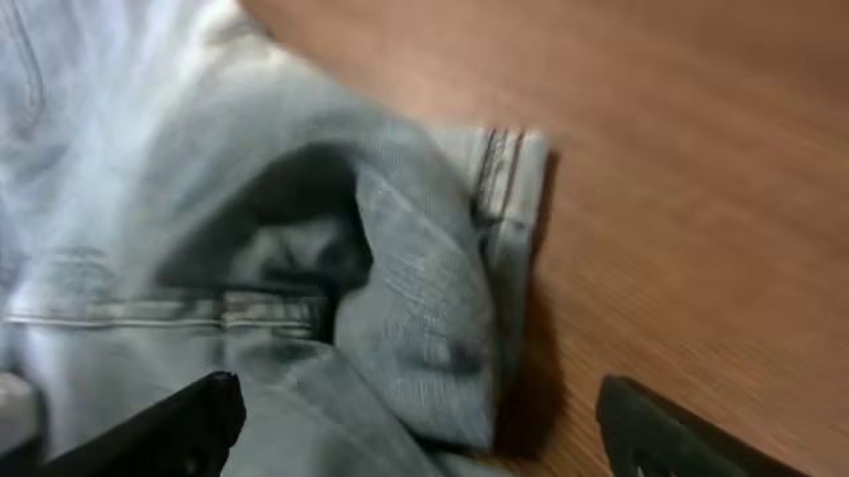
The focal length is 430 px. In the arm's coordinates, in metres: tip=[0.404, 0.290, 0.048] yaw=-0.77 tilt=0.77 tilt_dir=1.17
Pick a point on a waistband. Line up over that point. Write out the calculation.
Waistband: at (438, 333)
Spot straight below the gripper: (466, 384)
Error right in the image: about -0.008 m
Error up in the image: about 0.015 m
Image right, in the arm's axes = (cos(yaw), sin(yaw)) = (cos(-0.77), sin(-0.77)) = (0.718, -0.696)
Image up, in the arm's axes = (-sin(yaw), cos(yaw)) = (0.696, 0.718)
Move = error right * image right + error up * image up = -0.008 * (0.718, -0.696) + 0.015 * (0.696, 0.718) = (0.005, 0.016) m
New position = tip + move = (0.404, 0.290) + (0.005, 0.016) = (0.409, 0.306) m
Distance to move = sqrt(0.005^2 + 0.016^2) = 0.017 m
Lined up before moving (within 0.02 m)? 0.017 < 0.02, so yes
